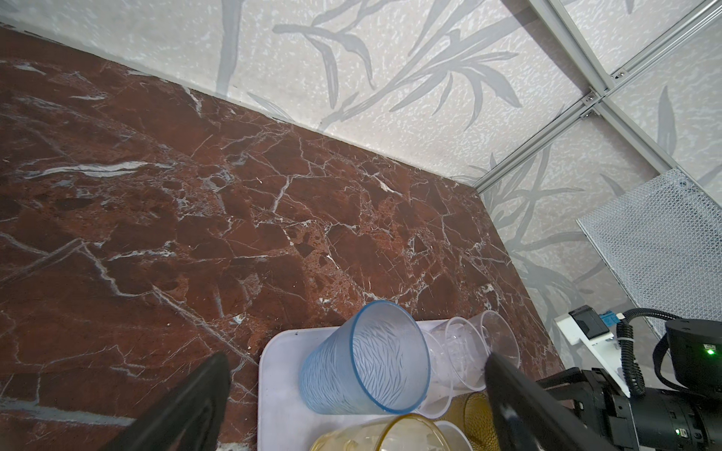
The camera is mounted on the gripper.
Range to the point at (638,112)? About 0.594 m.
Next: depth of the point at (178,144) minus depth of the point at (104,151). About 0.056 m.
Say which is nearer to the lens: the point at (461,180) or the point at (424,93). The point at (424,93).
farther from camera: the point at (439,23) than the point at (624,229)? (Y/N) N.
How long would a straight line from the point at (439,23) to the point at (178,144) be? About 0.480 m.
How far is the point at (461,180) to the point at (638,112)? About 0.416 m.
